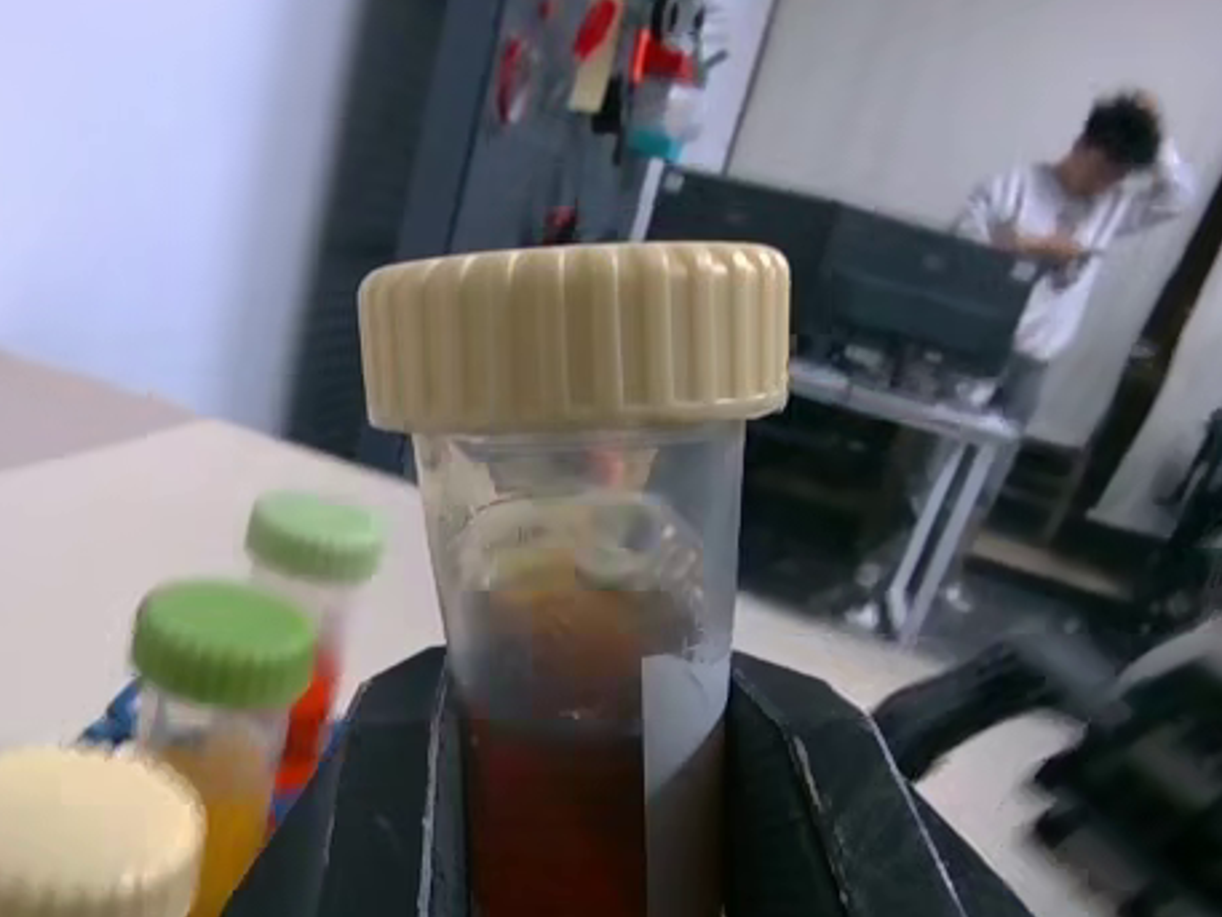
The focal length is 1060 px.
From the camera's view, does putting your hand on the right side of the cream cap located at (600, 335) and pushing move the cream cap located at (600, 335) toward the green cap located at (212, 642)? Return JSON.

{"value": "yes"}

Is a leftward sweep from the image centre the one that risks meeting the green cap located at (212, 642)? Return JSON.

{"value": "yes"}

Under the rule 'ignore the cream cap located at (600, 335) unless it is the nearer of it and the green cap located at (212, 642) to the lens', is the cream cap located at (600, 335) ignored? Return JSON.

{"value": "no"}

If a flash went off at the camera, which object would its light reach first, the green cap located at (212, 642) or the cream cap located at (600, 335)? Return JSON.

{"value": "the cream cap"}

